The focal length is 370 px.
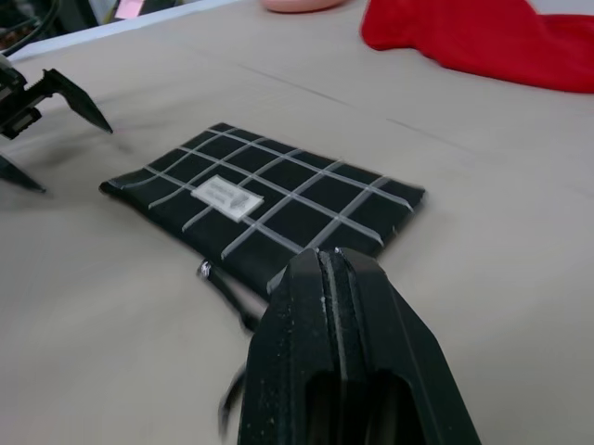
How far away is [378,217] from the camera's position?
20.5 cm

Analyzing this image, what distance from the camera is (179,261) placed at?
0.212 metres

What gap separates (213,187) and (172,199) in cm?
2.8

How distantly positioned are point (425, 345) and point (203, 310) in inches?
5.60

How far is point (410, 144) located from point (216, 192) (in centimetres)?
14.9

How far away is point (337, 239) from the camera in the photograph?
19.6 centimetres

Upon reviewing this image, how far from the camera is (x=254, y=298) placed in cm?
18.5

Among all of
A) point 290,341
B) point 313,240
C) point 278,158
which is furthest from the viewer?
point 278,158

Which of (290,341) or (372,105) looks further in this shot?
(372,105)

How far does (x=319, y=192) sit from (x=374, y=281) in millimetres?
157

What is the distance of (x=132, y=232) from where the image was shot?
0.237m

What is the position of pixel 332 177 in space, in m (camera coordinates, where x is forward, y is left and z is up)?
(0.237, -0.026, 0.029)

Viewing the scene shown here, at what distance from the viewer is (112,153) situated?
0.319 metres

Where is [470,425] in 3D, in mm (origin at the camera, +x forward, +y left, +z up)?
(54, -26, -30)

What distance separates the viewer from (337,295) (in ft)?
0.231

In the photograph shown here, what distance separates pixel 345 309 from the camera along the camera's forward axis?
0.222 ft

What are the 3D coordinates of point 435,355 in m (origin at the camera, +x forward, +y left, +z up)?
(0.061, -0.024, -0.023)

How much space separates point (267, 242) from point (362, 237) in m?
0.051

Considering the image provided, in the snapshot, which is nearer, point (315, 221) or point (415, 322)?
point (415, 322)

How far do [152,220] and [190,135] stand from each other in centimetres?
11.4

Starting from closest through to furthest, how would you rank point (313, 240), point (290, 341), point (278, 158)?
point (290, 341) → point (313, 240) → point (278, 158)

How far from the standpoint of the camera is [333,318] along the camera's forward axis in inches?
2.57
